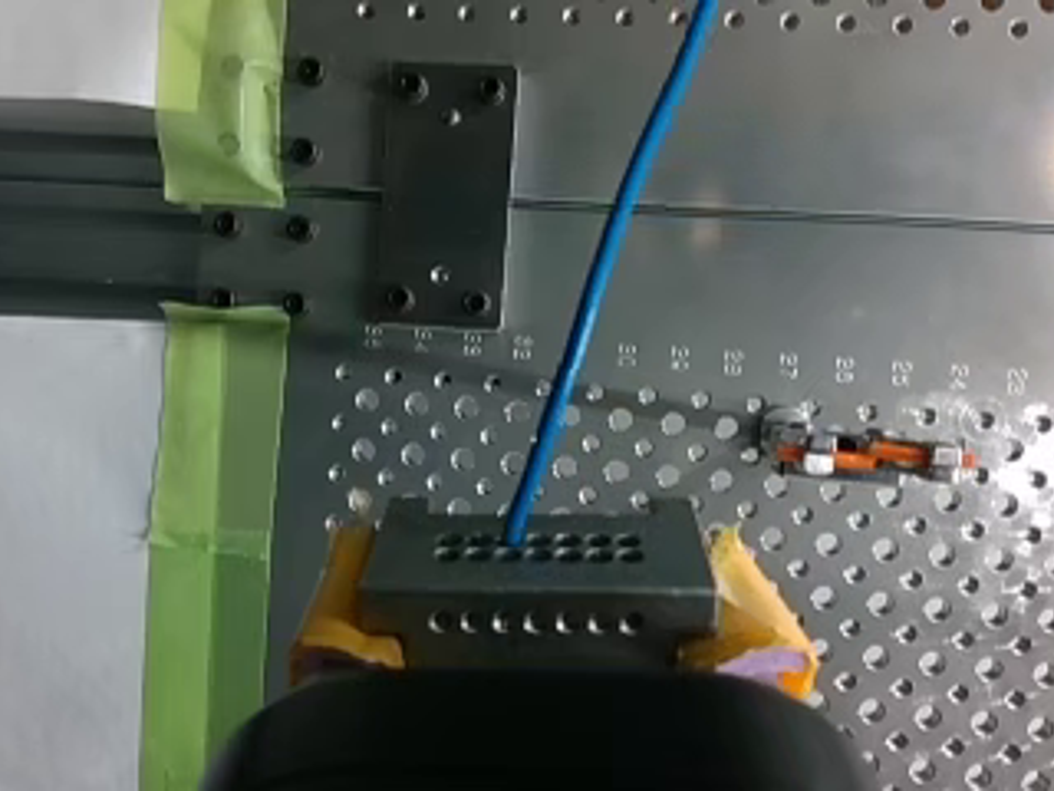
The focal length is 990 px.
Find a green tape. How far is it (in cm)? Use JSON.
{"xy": [225, 344], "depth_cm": 39.6}
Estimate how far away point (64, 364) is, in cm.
40.6
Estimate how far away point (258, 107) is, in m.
0.39
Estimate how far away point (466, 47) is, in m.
0.38
